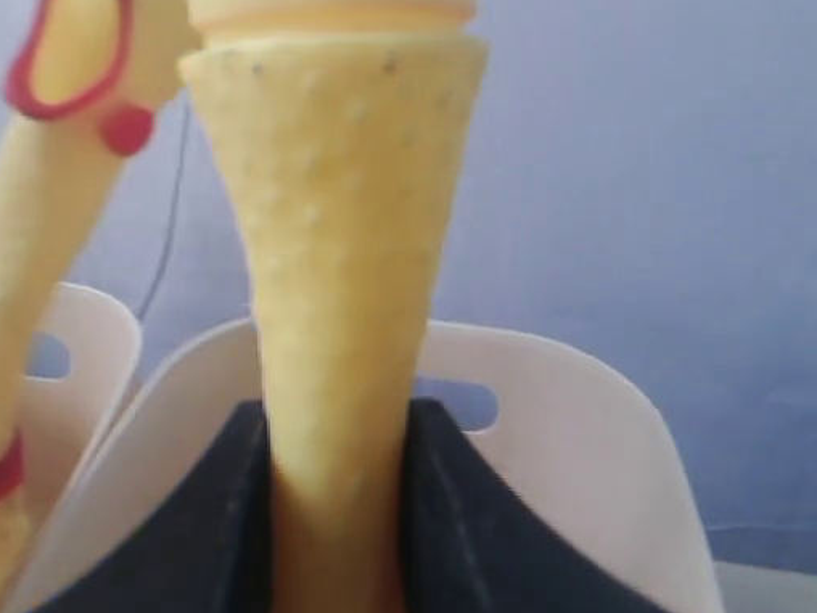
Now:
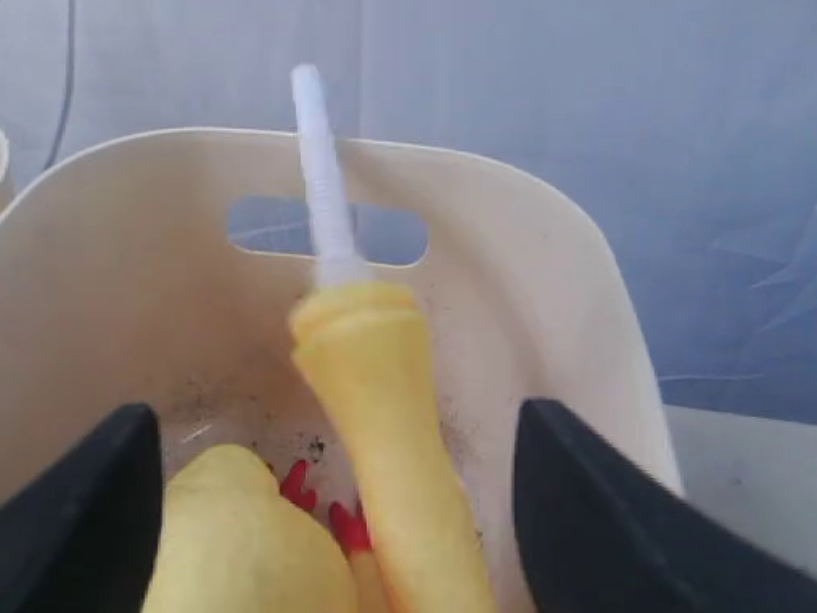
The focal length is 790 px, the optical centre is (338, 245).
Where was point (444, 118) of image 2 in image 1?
[503, 280]
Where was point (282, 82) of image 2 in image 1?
hidden
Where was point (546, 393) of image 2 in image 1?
[613, 562]
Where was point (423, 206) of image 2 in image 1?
[494, 382]
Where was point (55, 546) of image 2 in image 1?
on the gripper
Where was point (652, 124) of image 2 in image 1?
[697, 289]
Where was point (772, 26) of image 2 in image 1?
[803, 206]
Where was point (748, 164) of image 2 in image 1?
[792, 326]
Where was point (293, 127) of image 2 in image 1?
hidden
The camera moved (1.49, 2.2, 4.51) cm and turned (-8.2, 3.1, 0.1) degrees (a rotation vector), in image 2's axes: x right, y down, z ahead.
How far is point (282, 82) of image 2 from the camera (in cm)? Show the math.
Same point in image 1: hidden, so can't triangulate
Depth by eye ~ 44.7 cm
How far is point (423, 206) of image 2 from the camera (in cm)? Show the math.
Same point in image 1: (494, 382)
Lens distortion: small
With the camera's turn undone = (494, 382) rotated by (8.2, -3.1, -0.1) degrees = (448, 267)
Shift in y = 267 - 206 = 61 px
Pixels from centre = 267 - 245 = 22 px
Depth = (focal length * move down - pixels from centre * move ahead) / shift = (790 * 2.2 - 22 * 4.51) / 61 = (1738 - 99.22) / 61 = 1638.78 / 61 = 26.9 cm
